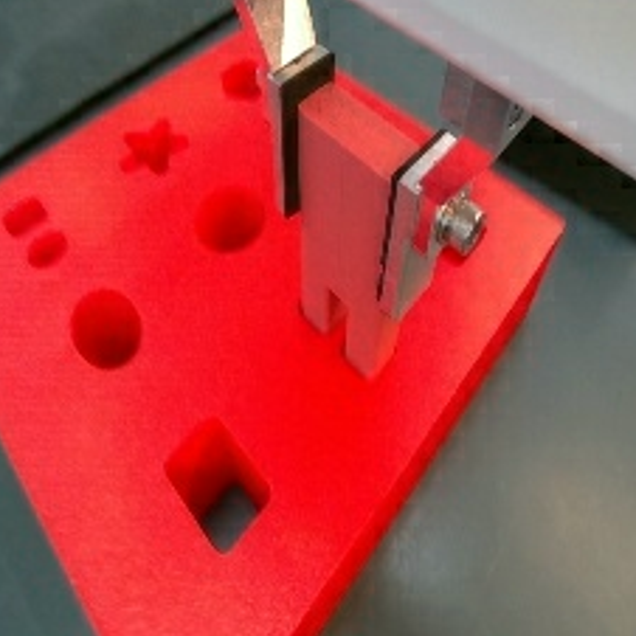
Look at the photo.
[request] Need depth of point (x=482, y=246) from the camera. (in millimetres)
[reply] Roughly 204 mm
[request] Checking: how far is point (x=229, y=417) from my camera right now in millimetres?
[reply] Roughly 165 mm
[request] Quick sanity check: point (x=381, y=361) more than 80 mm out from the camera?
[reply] Yes
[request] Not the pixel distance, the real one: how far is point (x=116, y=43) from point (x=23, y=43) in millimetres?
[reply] Roughly 65 mm
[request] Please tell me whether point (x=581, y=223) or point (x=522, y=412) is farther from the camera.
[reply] Point (x=581, y=223)
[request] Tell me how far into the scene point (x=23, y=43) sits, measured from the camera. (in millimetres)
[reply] Roughly 323 mm
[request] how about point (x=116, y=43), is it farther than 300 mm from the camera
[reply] Yes
